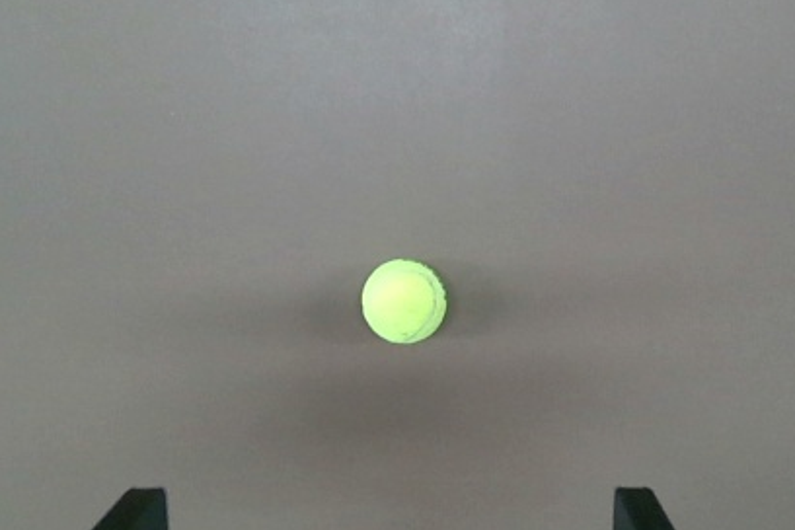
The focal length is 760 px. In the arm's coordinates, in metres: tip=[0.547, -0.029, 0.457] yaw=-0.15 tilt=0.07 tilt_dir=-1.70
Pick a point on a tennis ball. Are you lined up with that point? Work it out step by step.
Tennis ball: pixel (402, 295)
Where the gripper would land: (427, 204)
Error right in the picture ≈ -0.020 m
Error up in the picture ≈ -0.062 m
Picture right, in the arm's axes = (cos(yaw), sin(yaw)) = (cos(-0.15), sin(-0.15)) = (0.989, -0.149)
Picture up, in the arm's axes = (-sin(yaw), cos(yaw)) = (0.149, 0.989)
Move = error right · picture right + error up · picture up = -0.020 · (0.989, -0.149) + (-0.062) · (0.149, 0.989) = (-0.029, -0.058) m
Goal = tip + move = (0.547, -0.029) + (-0.029, -0.058) = (0.518, -0.087) m
Distance to move = √((-0.029)² + (-0.058)²) = 0.065 m
Lined up (within 0.02 m)? 0.065 ≥ 0.02, so no
